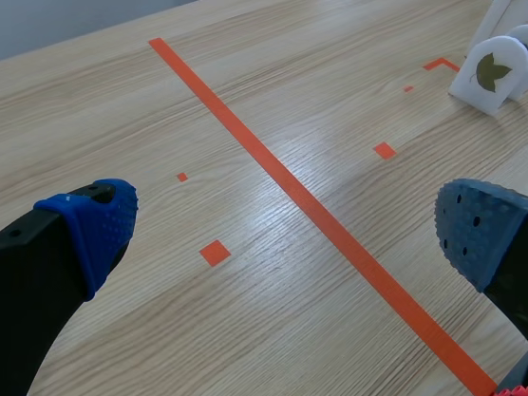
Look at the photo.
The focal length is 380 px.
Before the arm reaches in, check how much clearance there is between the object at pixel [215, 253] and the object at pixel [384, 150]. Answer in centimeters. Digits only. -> 19.9
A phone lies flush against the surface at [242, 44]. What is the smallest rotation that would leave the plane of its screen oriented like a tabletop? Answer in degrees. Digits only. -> 0
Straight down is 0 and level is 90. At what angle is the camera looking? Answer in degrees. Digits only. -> 34
